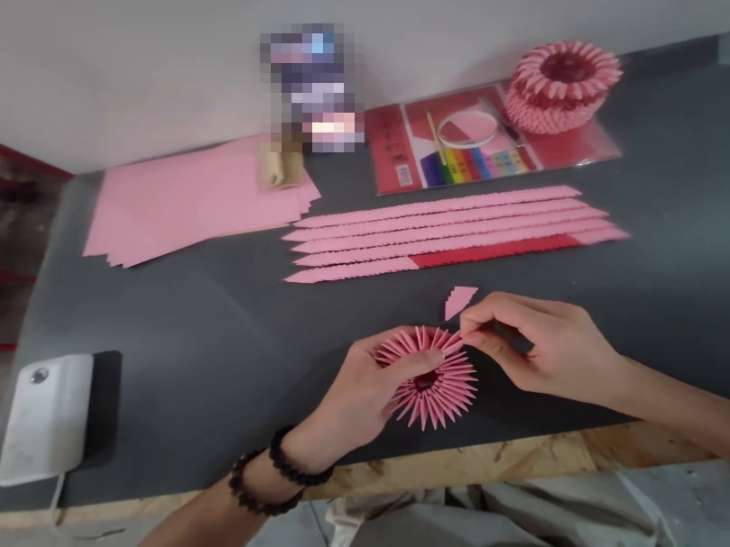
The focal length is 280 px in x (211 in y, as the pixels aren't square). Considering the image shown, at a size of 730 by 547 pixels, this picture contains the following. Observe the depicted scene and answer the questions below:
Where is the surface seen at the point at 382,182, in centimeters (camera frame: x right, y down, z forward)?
(2.3, -15.9, 36.6)

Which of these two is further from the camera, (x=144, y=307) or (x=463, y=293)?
(x=144, y=307)

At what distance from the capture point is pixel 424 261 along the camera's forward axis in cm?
31.9

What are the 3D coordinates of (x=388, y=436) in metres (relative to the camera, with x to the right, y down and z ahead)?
(0.023, 0.203, 0.278)

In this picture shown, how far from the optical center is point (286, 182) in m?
0.395

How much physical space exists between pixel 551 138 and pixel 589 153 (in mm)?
55

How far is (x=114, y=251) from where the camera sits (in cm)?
43.2

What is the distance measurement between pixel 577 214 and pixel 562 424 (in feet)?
0.920

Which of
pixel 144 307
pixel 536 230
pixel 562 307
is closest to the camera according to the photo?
pixel 562 307

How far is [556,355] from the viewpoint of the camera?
177 millimetres

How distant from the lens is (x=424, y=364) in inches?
8.60

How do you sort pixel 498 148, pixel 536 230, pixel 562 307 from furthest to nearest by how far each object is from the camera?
pixel 498 148 > pixel 536 230 > pixel 562 307

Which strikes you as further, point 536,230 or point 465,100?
point 465,100

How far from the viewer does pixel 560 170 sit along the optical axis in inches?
12.72

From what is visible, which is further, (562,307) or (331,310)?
(331,310)

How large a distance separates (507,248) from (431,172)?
6.49 inches

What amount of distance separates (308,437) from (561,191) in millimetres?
413

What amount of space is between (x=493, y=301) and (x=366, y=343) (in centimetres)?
12.4

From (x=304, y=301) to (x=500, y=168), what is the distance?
12.85 inches

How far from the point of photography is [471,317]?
0.203 m

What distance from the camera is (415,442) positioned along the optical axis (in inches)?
10.80

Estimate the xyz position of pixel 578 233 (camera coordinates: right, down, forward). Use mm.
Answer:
(235, -58, 288)

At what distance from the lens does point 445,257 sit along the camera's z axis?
314 millimetres
